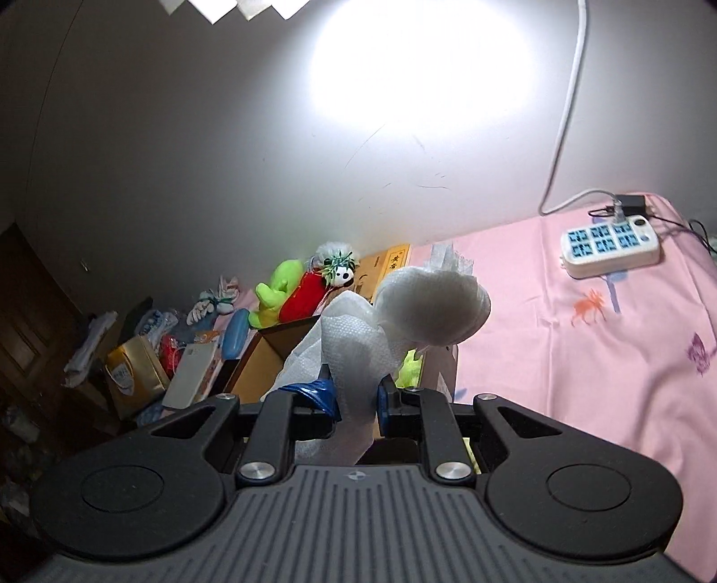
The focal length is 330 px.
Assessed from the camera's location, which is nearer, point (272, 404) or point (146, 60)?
point (272, 404)

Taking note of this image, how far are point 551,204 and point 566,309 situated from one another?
0.270 m

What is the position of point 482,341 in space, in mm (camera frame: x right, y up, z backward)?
(179, -70, -456)

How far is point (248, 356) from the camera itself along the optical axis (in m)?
0.535

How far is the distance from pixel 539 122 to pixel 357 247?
0.491 metres

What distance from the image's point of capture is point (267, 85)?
577 millimetres

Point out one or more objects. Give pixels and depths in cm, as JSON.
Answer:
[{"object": "crumpled white cloth", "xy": [417, 314], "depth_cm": 12.4}]

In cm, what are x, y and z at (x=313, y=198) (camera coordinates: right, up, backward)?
(-10.0, 21.2, -73.2)

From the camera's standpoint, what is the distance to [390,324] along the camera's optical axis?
0.128 metres

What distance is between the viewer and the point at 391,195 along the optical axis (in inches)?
26.60

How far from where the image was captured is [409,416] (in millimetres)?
91

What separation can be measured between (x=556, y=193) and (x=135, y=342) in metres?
1.154

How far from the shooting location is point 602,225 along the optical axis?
43.5cm

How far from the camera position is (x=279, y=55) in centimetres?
52.5

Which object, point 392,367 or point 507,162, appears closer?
point 392,367

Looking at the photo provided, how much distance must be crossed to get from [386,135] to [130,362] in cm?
92.5

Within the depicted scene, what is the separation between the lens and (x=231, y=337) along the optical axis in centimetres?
78.4

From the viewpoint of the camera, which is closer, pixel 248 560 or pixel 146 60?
pixel 248 560
